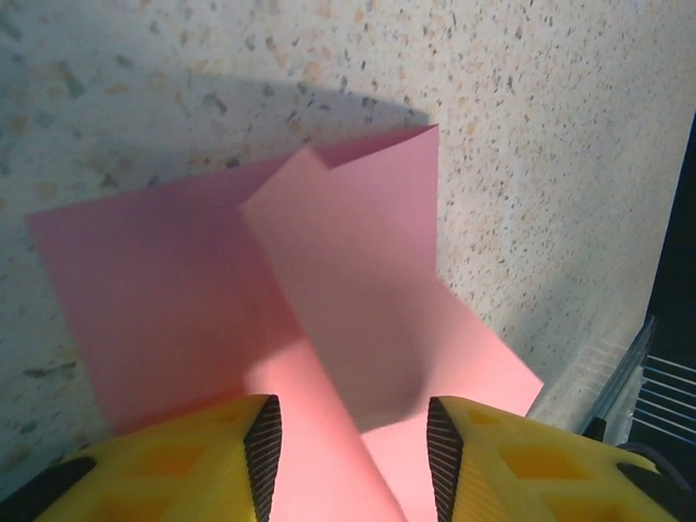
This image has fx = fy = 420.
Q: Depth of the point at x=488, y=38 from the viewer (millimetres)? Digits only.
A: 129
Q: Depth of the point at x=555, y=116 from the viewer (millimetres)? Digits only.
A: 177
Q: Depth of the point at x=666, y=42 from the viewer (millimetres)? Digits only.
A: 272
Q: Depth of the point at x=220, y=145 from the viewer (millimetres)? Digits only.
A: 76
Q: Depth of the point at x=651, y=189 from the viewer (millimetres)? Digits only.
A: 350
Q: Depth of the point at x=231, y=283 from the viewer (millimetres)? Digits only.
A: 85
